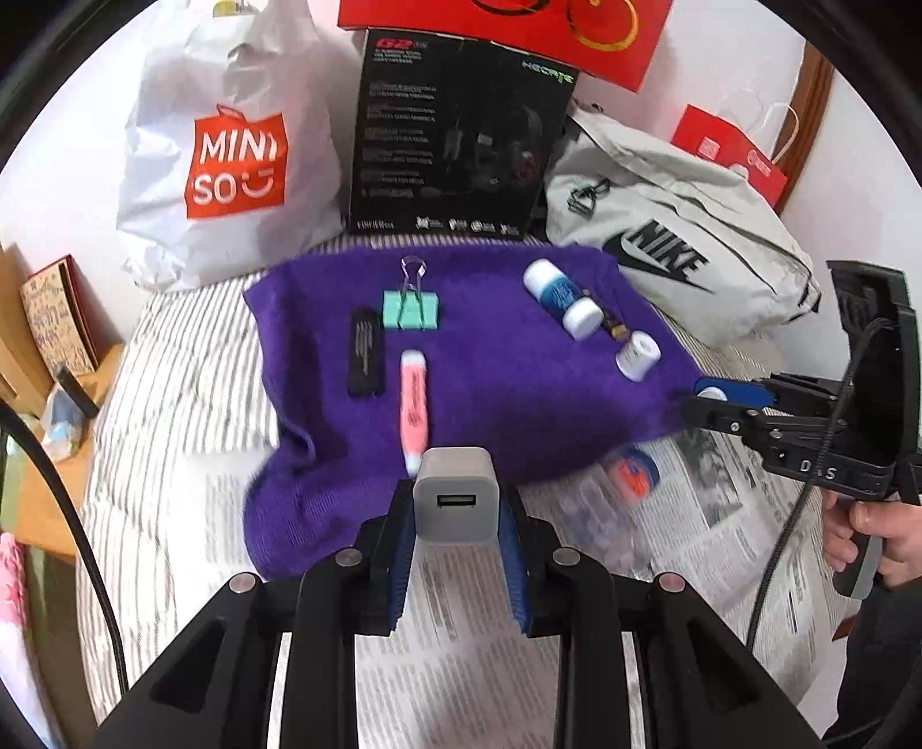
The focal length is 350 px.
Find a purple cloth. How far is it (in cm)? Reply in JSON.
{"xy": [548, 401], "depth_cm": 25.3}
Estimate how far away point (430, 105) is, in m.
0.24
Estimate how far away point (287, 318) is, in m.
0.22
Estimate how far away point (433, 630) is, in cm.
15.6
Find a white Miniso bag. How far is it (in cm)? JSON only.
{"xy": [231, 167], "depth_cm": 17.9}
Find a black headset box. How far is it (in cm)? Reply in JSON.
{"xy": [459, 123], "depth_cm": 26.4}
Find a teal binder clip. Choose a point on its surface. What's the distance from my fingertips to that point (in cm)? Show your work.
Where the fingertips would meet: pixel (454, 492), depth: about 13.1 cm
Teal binder clip: pixel (411, 307), depth: about 26.5 cm
Ahead = object depth - fingertip depth = 26.5 - 13.1 = 13.4 cm
Right of the fingertips: about -3.4 cm
Down from the fingertips: about -10.6 cm
Distance = sqrt(ahead^2 + right^2 + down^2) = sqrt(13.4^2 + (-3.4)^2 + (-10.6)^2) = 17.4 cm
